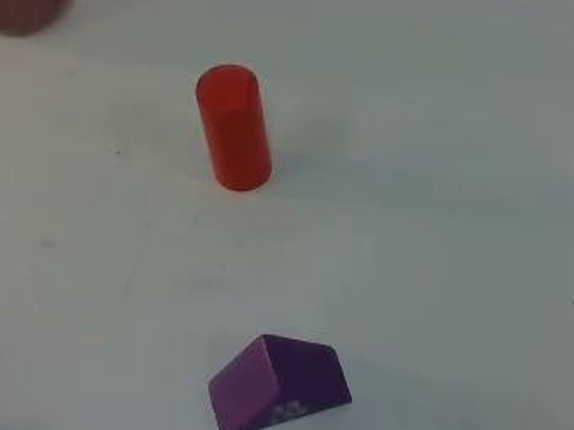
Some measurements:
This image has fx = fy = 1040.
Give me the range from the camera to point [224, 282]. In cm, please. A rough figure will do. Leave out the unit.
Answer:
49
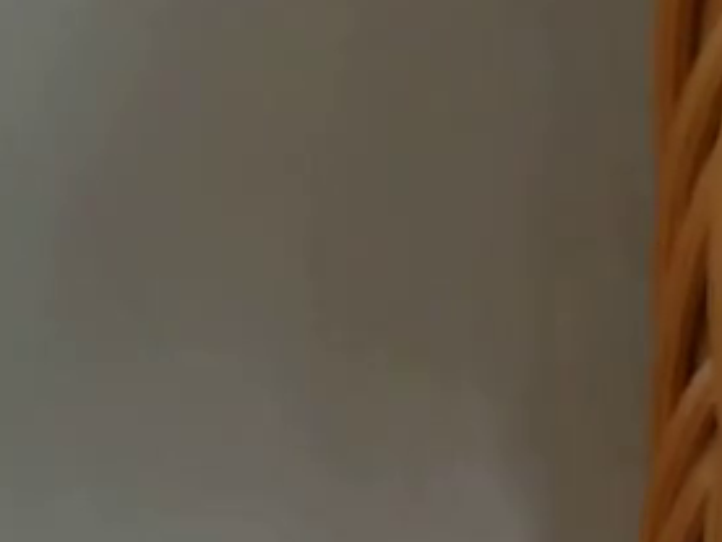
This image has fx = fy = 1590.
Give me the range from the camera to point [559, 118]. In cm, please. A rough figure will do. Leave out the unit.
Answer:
16
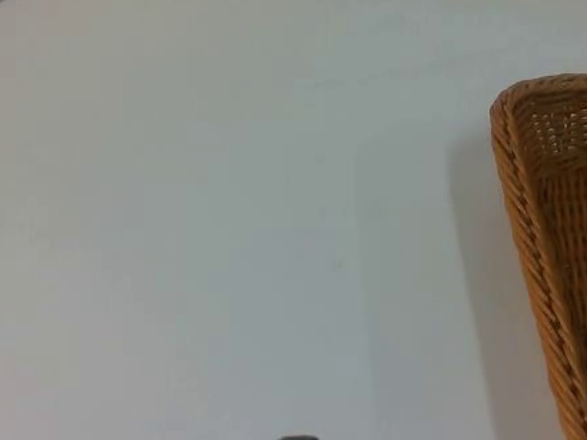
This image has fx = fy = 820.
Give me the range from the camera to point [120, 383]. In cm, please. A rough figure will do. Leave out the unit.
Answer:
48
